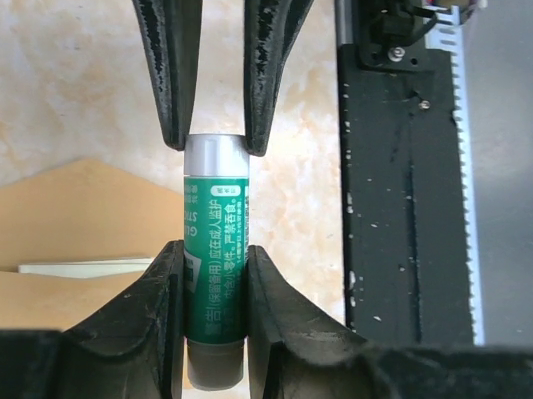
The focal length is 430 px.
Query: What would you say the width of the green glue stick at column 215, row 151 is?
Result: 0.7 inches
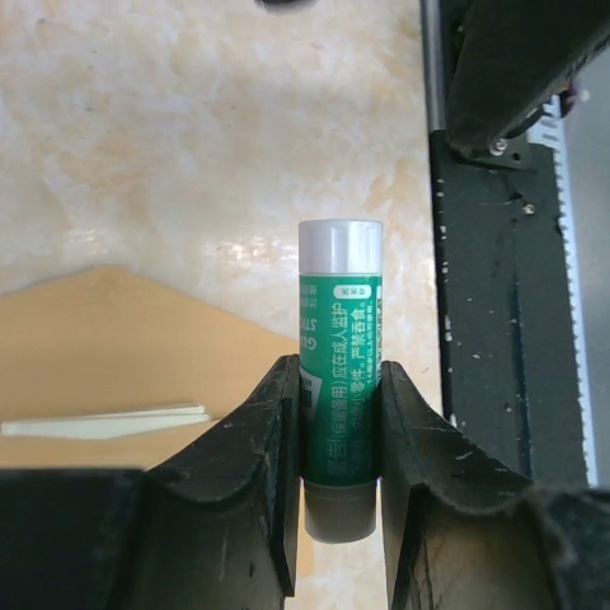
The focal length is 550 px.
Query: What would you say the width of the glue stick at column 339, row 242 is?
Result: 0.7 inches
